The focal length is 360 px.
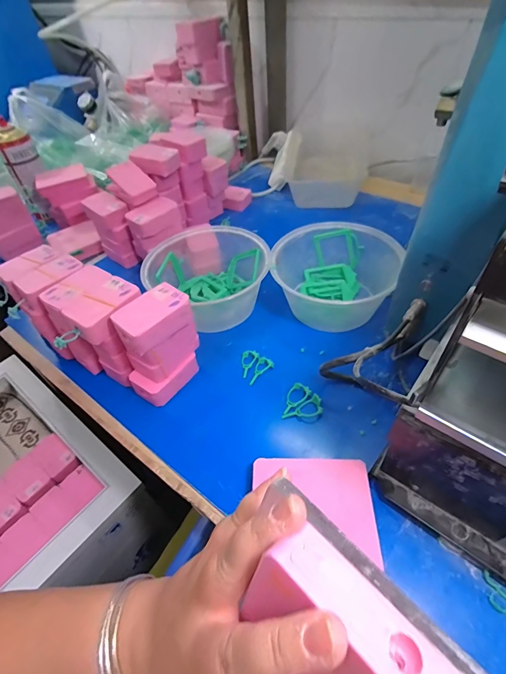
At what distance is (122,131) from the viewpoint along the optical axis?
832 millimetres

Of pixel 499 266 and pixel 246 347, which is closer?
pixel 499 266

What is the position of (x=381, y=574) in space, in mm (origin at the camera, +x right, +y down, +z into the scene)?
(47, 88, 131)

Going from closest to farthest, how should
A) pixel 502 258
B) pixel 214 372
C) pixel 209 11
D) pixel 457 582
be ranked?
pixel 502 258
pixel 457 582
pixel 214 372
pixel 209 11

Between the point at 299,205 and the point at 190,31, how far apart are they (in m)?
0.428

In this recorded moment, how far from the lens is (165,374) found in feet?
1.293

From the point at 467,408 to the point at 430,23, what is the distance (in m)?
0.647

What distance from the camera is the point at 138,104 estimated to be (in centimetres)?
84.3

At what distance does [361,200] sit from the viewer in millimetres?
655

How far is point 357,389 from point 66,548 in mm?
417

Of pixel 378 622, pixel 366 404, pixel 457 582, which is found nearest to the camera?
pixel 378 622

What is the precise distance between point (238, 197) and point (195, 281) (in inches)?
10.02

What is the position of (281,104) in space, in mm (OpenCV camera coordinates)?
(60, -494, 753)

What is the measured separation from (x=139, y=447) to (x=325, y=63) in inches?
30.64

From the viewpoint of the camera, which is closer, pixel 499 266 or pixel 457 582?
pixel 499 266

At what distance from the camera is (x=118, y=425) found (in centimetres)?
39.9

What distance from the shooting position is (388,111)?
2.206 feet

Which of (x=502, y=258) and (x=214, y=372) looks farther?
(x=214, y=372)

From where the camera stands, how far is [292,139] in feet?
2.394

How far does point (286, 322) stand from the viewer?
1.576 feet

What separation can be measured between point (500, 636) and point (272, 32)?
35.43 inches

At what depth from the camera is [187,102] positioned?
839mm

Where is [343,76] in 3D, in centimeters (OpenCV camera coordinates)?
(17.7, -51.0, 69.4)
